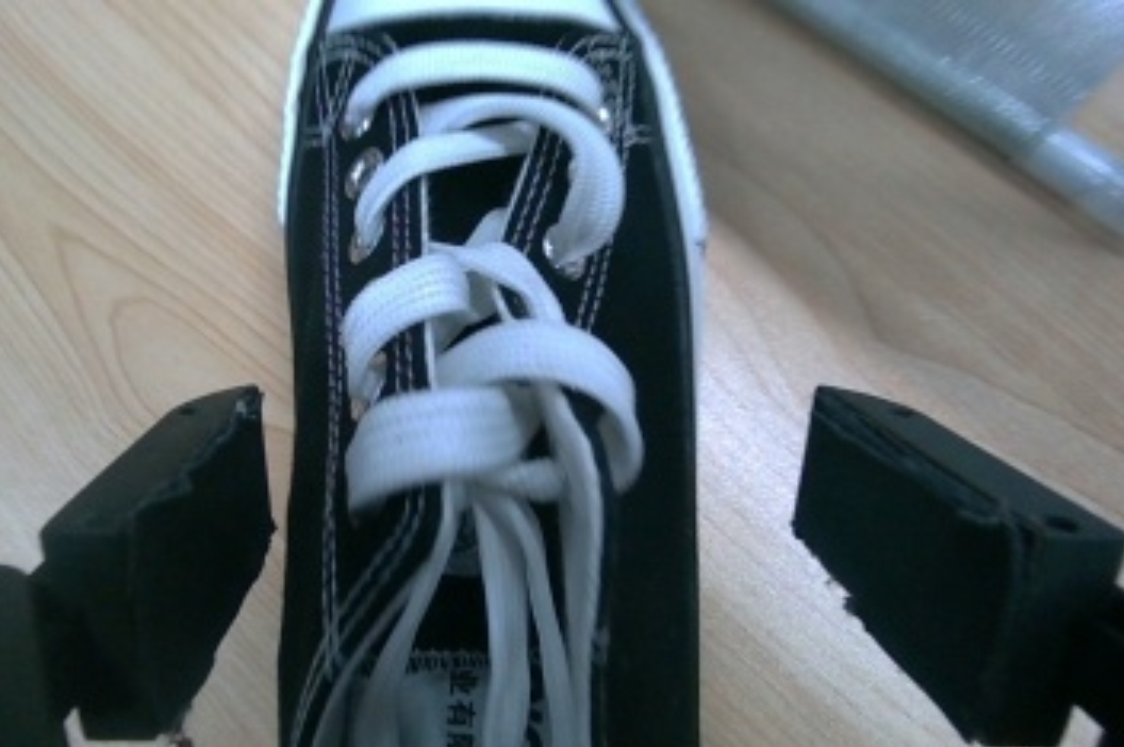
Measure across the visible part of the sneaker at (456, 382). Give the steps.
Physical size ≈ 6.4 cm
Edge pixels: (297, 381), (689, 384)
Size in the image = √((689 - 297)² + (384 - 381)²) = 392 px
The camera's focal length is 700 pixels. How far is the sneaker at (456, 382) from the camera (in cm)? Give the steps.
Distance = focal length × physical size / size in the image = 700 × 6.4 / 392 = 11.4 cm
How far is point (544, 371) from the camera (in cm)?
9.2
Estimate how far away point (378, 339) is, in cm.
9.8
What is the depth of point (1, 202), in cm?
19.3
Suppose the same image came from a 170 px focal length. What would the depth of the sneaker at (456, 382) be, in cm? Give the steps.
Distance = focal length × physical size / size in the image = 170 × 6.4 / 392 = 2.8 cm
